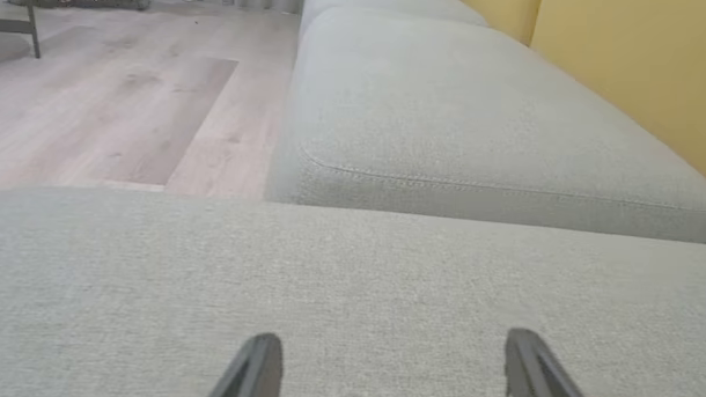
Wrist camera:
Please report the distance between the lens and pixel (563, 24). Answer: 1.38 meters.
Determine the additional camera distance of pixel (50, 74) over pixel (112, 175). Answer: 0.62 meters.
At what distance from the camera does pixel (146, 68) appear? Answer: 2.14 meters.
